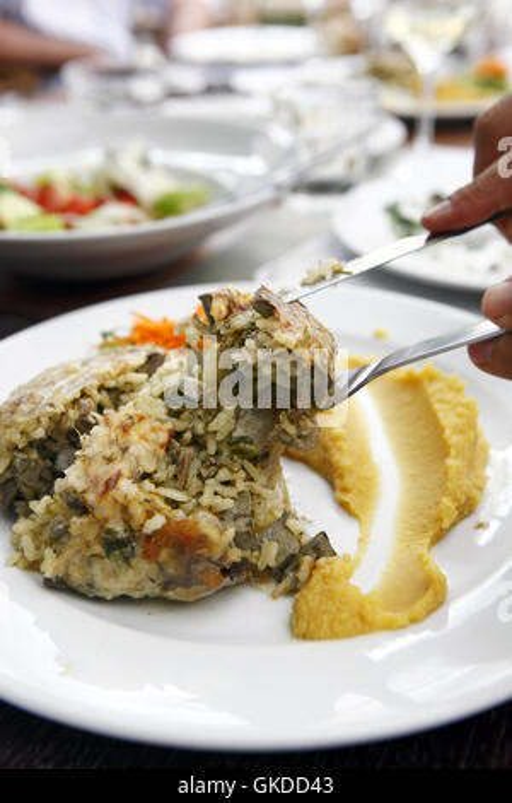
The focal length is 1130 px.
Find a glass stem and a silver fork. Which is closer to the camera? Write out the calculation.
Glass stem: at (425, 117), depth ≈ 102.6 cm
Silver fork: at (413, 356), depth ≈ 56.7 cm
Comparison: 56.7 < 102.6
Closer to the camera: silver fork
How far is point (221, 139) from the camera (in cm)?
98.1
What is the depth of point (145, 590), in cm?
53.1
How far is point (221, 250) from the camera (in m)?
0.872
